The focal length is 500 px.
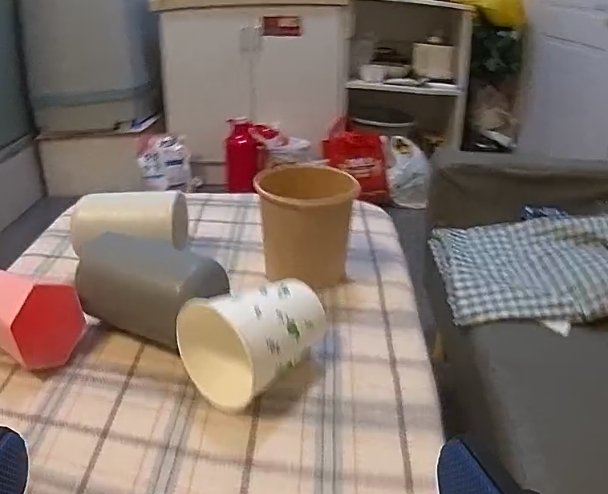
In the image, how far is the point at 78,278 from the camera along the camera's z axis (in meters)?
0.346

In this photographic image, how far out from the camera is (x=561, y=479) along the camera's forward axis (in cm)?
47.4

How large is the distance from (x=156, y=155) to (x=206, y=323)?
1.655 meters

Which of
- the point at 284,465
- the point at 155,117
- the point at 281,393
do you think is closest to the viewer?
the point at 284,465

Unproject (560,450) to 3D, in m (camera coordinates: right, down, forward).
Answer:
(0.324, 0.237, 0.513)

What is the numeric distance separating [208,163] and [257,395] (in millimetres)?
1770

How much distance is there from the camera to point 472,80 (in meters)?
1.979

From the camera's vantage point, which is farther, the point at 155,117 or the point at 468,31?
the point at 155,117

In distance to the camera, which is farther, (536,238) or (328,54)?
(328,54)

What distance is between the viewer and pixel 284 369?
310 millimetres

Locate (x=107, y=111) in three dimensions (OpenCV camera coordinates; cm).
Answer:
(-76.2, -55.6, 180.6)

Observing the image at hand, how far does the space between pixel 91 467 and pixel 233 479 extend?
8.5 cm

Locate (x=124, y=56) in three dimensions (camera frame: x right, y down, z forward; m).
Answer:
(-0.658, -0.743, 1.702)

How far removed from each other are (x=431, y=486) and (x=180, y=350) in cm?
18.3

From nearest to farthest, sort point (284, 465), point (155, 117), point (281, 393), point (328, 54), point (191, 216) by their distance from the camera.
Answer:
point (284, 465) → point (281, 393) → point (191, 216) → point (328, 54) → point (155, 117)

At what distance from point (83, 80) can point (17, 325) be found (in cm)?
175.0

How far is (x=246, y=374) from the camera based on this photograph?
0.970 feet

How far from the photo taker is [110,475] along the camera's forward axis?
0.245m

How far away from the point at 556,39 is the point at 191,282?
1841mm

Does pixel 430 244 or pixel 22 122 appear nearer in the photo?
pixel 430 244

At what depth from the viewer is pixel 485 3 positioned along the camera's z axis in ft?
5.696

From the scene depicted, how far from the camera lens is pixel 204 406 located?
0.303 meters

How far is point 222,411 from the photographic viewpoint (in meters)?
0.300
